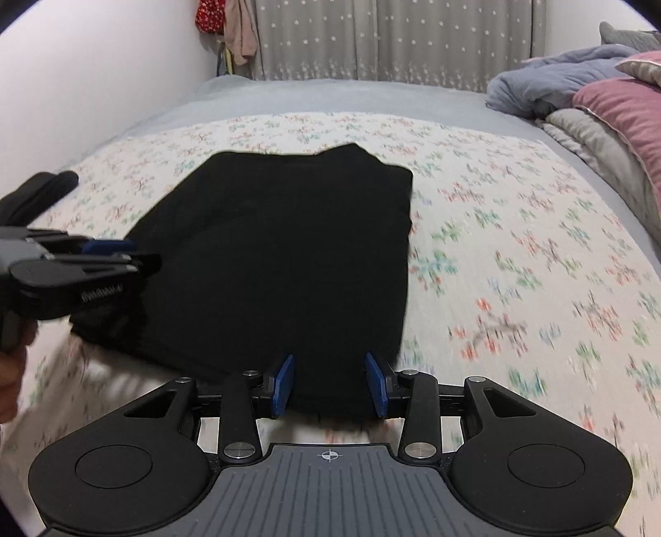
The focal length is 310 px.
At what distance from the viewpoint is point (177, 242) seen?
0.226 m

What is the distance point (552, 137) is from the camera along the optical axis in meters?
0.576

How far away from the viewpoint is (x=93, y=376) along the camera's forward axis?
0.523 ft

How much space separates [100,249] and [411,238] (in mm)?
243

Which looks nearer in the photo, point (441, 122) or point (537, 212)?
point (537, 212)

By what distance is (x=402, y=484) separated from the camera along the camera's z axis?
4.7cm

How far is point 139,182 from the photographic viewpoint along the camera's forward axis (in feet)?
1.328

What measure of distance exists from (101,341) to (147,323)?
1.85 inches

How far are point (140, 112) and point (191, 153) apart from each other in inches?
64.97

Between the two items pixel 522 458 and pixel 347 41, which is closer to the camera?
pixel 522 458

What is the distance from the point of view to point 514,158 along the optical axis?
0.410 m

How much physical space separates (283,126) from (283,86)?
2.314 ft

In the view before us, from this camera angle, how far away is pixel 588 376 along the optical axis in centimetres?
14.2

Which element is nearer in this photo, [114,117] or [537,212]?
[537,212]

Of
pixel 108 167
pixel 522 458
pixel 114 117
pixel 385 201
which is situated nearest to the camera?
pixel 522 458

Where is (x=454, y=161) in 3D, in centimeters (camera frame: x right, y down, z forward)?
(16.6, -16.9, 37.5)

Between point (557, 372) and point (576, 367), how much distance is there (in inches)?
0.76

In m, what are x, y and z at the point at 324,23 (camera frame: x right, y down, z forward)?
(-0.067, -1.885, 1.615)

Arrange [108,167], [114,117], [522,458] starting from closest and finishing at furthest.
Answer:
[522,458], [108,167], [114,117]

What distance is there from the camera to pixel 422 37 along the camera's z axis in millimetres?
1564

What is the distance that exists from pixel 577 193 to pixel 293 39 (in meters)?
2.324

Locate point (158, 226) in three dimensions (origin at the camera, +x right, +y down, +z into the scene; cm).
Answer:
(-15.7, -5.2, 24.1)

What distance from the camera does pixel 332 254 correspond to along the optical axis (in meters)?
0.211
